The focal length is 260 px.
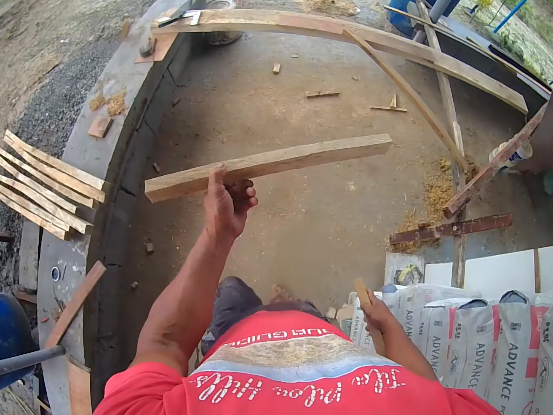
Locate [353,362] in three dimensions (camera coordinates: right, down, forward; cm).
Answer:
(8.4, 17.7, 24.9)

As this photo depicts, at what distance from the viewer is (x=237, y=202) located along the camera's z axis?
0.456 m

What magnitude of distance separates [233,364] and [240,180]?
0.309 metres

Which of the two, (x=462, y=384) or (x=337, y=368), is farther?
(x=462, y=384)

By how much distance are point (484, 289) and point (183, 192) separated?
1.111m

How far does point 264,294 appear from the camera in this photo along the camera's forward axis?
1.299 meters

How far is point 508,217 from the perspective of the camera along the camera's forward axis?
0.703m

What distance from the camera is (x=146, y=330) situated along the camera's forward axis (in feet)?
1.012

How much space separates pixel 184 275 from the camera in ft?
1.205

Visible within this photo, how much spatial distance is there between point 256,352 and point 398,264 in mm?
1146

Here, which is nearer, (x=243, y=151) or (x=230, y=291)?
(x=230, y=291)

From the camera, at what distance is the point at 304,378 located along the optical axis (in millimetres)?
237

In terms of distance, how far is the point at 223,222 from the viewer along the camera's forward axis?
0.408m

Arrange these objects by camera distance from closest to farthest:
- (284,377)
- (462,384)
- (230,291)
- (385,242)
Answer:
(284,377) < (462,384) < (230,291) < (385,242)

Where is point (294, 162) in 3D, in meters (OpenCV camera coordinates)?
(0.031, -0.080, 0.458)

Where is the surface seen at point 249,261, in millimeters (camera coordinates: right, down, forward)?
(-143, 279, 1341)

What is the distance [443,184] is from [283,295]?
124.7 cm

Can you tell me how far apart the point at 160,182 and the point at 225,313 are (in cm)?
37.5

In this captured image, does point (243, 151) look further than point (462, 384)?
Yes

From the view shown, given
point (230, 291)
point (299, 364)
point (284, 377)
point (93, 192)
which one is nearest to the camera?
point (284, 377)

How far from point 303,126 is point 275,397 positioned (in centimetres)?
153.0

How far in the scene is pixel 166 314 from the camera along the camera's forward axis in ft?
1.060

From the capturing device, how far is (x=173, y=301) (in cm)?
33.8
